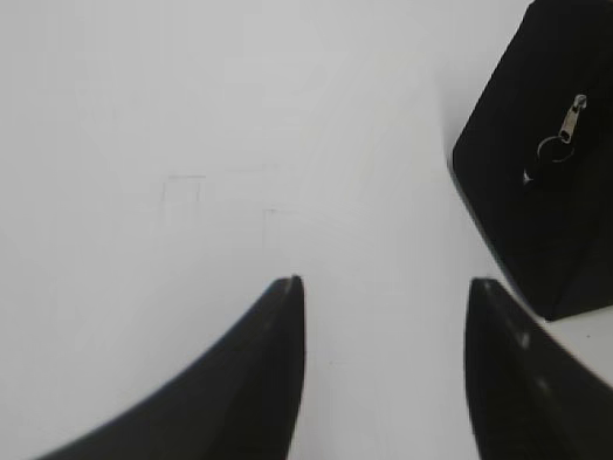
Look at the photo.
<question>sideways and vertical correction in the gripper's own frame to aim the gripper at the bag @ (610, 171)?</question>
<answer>right: 12.5 centimeters; down: 4.2 centimeters</answer>
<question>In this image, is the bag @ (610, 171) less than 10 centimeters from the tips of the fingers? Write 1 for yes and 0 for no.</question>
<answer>0</answer>
